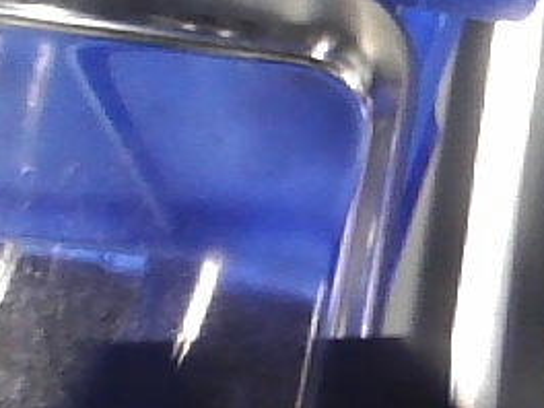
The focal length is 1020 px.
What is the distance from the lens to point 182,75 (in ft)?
0.82

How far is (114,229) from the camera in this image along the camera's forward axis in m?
0.23

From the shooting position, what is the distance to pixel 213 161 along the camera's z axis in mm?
241

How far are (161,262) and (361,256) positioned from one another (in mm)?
45

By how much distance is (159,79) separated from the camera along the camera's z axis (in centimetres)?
25.1

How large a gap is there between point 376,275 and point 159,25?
0.274 ft

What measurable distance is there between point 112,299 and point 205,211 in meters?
0.03

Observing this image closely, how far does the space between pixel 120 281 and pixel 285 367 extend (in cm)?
4.1

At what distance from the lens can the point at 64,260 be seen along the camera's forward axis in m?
0.23

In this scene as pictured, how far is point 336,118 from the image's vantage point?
0.24 m

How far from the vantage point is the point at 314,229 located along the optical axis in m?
0.23

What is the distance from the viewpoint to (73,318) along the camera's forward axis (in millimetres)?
222

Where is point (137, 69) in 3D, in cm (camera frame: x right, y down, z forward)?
(-3.4, -3.4, 25.3)

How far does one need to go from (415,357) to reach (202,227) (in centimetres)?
12.7

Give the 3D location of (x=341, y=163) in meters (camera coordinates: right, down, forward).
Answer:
(0.016, -0.009, 0.239)

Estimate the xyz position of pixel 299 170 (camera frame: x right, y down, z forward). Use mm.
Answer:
(7, -8, 240)

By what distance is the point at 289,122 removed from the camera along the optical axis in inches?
9.62
